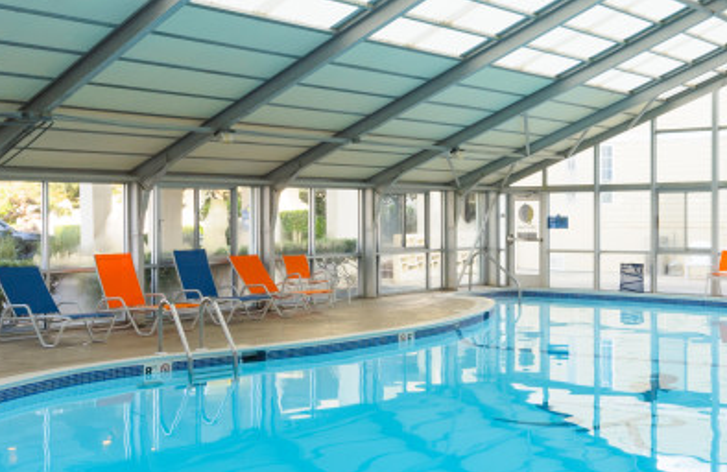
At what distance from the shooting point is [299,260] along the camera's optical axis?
13.6 meters

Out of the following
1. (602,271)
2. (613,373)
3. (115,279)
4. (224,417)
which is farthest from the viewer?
(602,271)

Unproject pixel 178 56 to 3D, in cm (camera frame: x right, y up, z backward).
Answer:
(-191, 188, -892)

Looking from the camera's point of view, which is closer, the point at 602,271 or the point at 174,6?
the point at 174,6

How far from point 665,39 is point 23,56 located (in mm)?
8254

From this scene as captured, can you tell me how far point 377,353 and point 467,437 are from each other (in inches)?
146

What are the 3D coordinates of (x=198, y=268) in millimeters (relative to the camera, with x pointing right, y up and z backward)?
(-2188, -427, -11579)

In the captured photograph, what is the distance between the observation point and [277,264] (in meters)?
13.6

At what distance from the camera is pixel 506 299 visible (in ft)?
50.9

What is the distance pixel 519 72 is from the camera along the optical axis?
11602 millimetres

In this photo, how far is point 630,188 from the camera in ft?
49.9

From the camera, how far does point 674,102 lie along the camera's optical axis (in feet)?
47.5

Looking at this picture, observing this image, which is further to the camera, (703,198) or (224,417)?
(703,198)

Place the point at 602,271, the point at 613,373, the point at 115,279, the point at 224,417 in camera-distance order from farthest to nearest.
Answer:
the point at 602,271
the point at 115,279
the point at 613,373
the point at 224,417

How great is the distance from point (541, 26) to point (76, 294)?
269 inches

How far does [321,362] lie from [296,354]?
0.31 m

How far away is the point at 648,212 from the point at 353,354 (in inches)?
303

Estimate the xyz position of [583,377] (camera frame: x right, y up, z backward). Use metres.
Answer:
(2.28, -1.45, -8.46)

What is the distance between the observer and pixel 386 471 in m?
5.69

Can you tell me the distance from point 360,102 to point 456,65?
1.43 meters

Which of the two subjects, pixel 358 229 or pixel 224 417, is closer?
pixel 224 417

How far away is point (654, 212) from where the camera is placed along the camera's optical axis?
15.0 meters

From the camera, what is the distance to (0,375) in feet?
25.4
